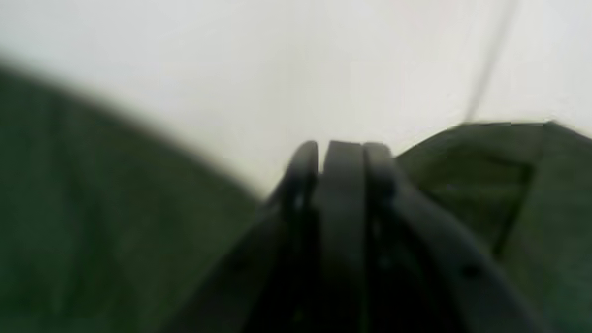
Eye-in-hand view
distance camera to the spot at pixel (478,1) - 0.18 m
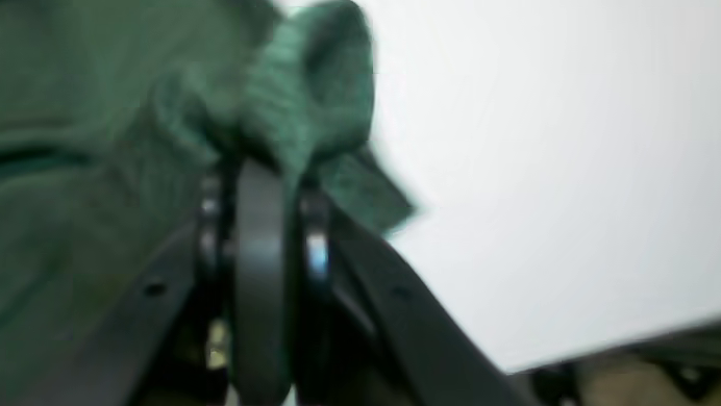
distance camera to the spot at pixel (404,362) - 0.07 m
